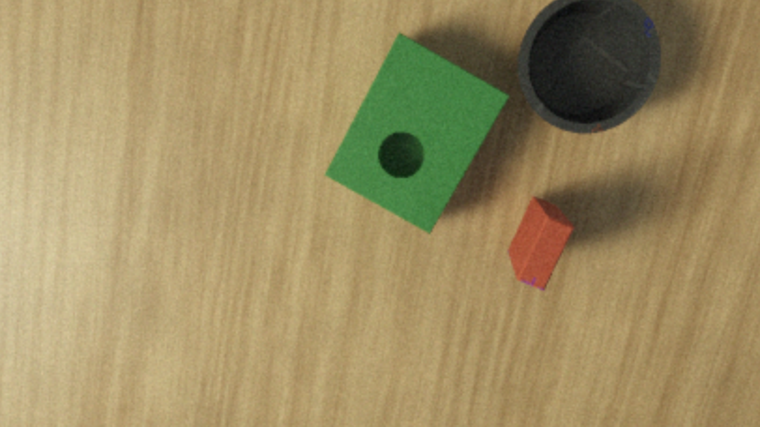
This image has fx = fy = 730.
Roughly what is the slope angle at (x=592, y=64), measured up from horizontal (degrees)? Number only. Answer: 0
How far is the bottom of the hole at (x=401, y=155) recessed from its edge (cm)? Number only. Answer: 1.7
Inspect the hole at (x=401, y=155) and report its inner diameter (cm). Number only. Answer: 2.0
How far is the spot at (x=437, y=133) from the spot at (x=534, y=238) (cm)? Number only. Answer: 6.0
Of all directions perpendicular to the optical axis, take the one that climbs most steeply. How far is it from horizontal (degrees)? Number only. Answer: 11
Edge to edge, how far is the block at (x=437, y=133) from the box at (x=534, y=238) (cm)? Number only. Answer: 3.4
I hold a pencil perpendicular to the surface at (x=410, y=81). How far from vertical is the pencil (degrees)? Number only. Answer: 0
